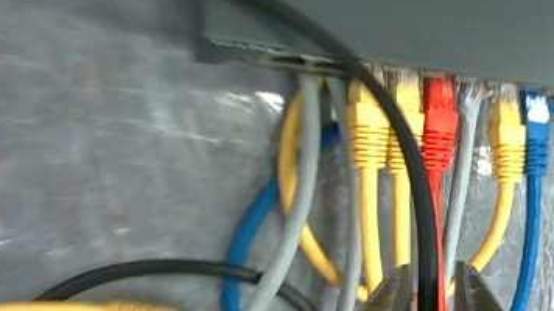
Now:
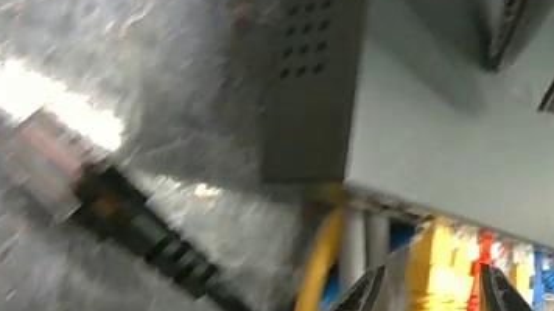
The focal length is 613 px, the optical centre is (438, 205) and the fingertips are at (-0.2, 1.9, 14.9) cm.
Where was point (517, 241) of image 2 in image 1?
[486, 81]
